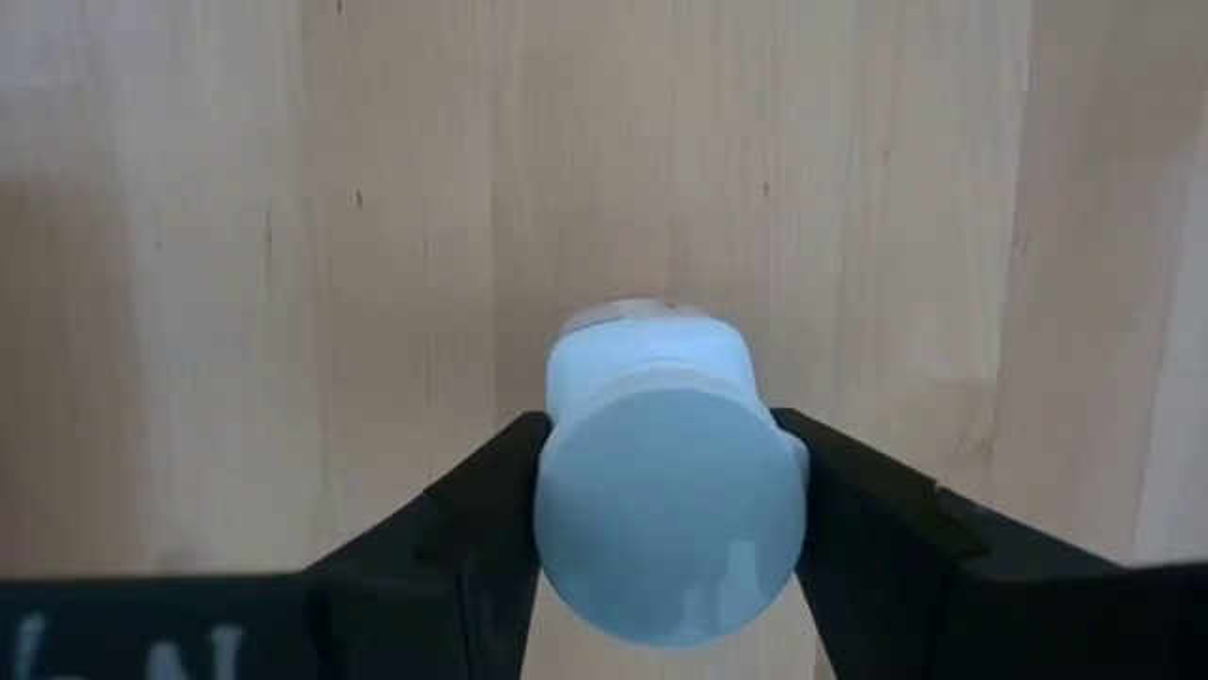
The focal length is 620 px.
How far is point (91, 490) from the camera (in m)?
0.17
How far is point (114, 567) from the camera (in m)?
0.17
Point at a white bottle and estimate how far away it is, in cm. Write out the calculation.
Location: (669, 503)
Edge pixels: (538, 473), (803, 473)
Span in pixels = 803 - 538 = 265 px
Physical span: about 3.7 cm
Distance = focal length * physical span / span in pixels = 620 * 3.7 / 265 = 8.7 cm
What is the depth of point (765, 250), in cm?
16.5
